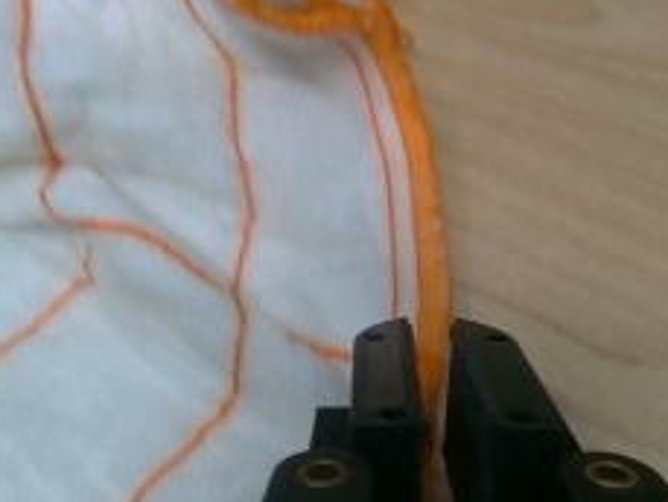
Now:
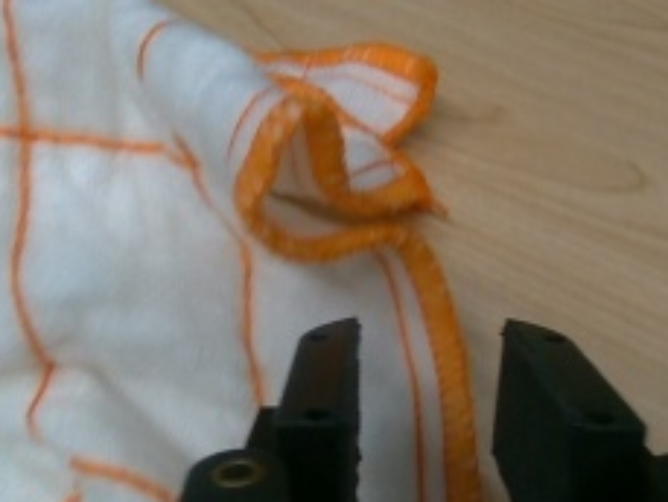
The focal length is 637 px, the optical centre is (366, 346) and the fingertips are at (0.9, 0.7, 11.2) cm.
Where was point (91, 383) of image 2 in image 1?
[94, 178]
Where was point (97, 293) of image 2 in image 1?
[99, 82]
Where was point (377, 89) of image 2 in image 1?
out of view
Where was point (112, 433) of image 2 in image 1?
[117, 209]
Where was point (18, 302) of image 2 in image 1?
[28, 88]
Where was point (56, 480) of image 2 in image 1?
[66, 264]
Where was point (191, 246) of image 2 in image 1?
[181, 57]
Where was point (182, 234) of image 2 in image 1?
[172, 48]
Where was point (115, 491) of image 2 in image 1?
[122, 241]
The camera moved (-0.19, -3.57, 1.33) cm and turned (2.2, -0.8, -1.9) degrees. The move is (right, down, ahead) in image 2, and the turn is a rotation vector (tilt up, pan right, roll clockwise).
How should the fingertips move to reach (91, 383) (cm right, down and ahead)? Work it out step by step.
Match in image 1: (94, 178)
Lens distortion: small
With the camera's turn undone = (94, 178) rotated by (-2.2, 0.8, 1.9) degrees = (112, 196)
Disparity in y = 196 - 383 = -187 px
Pixels from centre = 196 - 346 = -150 px
Depth = (focal length * move down - pixels from centre * move ahead) / disparity = (637 * (-3.57) - (-150) * 1.33) / (-187) = (-2274.09 - (-199.5)) / (-187) = -2074.59 / (-187) = 11.1 cm
Right of the camera = (x - centre x) * depth / focal length = (91 - 366) * 11.1 / 637 = -4.8 cm
Down from the camera = (y - centre y) * depth / focal length = (383 - 346) * 11.1 / 637 = 0.6 cm
Offset = (right, down, depth) - fingertips = (-4.8, 0.6, 11.1) - (0.9, 0.7, 11.2) = (-5.7, -0.1, -0.1) cm
Between the fingers? no
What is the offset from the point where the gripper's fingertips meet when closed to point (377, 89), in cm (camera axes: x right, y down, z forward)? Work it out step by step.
Match in image 1: out of view, so can't triangulate
Estimated depth ~ 16.9 cm
Right of the camera = (x - centre x) * depth / focal length = (377 - 366) * 16.9 / 637 = 0.3 cm
Down from the camera = (y - centre y) * depth / focal length = (89 - 346) * 16.9 / 637 = -6.8 cm
Offset = (right, down, depth) - fingertips = (0.3, -6.8, 16.9) - (0.9, 0.7, 11.2) = (-0.6, -7.5, 5.7) cm
Between the fingers? no
